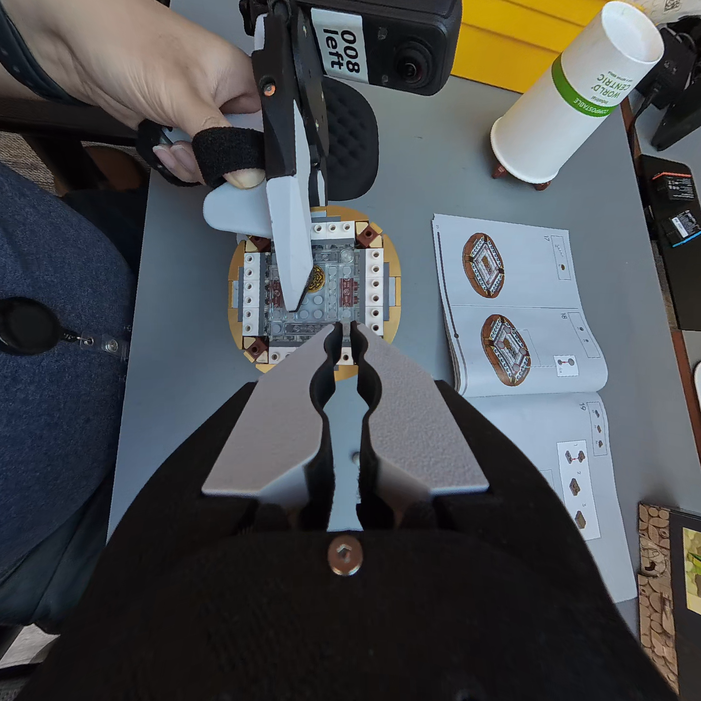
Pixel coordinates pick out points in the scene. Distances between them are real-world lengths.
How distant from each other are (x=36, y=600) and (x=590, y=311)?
0.60m

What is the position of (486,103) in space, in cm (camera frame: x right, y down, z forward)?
(16.6, -30.3, 36.0)

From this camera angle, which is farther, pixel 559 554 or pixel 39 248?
pixel 39 248

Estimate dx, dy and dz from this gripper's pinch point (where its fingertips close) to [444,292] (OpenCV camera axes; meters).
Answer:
(0.096, -0.045, 0.142)

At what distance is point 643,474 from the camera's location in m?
0.31

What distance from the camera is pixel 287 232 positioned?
0.15 m

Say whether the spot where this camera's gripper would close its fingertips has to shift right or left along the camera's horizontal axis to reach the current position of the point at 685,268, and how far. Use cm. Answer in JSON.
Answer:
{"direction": "right", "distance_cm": 44.6}

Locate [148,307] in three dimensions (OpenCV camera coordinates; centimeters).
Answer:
(-15.9, -3.4, 23.1)

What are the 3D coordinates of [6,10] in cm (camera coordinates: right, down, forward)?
(-16.7, -16.5, 14.3)

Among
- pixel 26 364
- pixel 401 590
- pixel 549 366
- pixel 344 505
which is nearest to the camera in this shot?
pixel 401 590

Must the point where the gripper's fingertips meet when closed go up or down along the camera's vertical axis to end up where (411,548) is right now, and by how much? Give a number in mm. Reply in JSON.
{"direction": "down", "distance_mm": 48}

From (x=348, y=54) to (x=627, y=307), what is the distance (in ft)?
1.30

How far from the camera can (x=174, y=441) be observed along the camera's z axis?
0.720ft

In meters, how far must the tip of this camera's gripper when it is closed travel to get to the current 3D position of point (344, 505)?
0.16

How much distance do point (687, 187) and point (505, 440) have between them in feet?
1.94

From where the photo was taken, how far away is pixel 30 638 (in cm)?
65.1

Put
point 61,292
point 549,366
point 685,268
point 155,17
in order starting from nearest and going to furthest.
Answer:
1. point 155,17
2. point 61,292
3. point 549,366
4. point 685,268

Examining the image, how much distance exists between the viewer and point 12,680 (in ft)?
0.71

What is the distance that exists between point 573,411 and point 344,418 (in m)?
0.24

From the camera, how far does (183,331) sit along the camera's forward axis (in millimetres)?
234

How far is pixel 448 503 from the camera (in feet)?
0.20

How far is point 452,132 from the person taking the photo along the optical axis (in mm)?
339

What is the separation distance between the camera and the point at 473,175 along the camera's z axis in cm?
33.5

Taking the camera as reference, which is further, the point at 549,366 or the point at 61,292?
the point at 549,366

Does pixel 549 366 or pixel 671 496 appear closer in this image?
pixel 549 366

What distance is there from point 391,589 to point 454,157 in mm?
400

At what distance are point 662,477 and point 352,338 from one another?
41.1 cm
